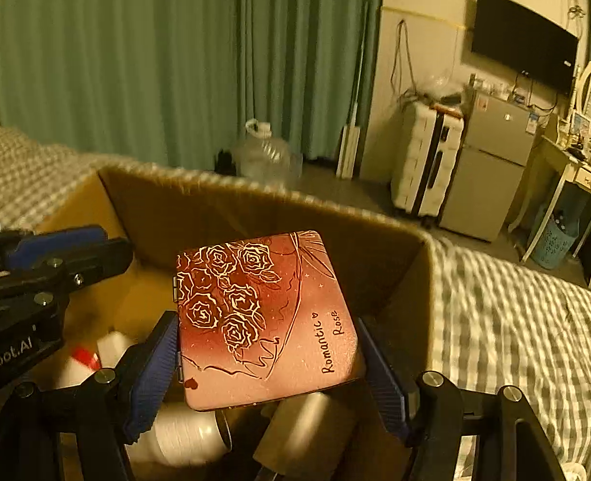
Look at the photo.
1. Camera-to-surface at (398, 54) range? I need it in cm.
145.0
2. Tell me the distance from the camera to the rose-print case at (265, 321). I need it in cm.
10.9
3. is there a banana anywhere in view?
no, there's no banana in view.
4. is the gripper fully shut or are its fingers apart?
its fingers are apart, closed around an item rather than fully shut.
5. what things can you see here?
rose-print case, cardboard box, gripper, checkered cloth, curtains, suitcase, small fridge, wall screen, big clear jug
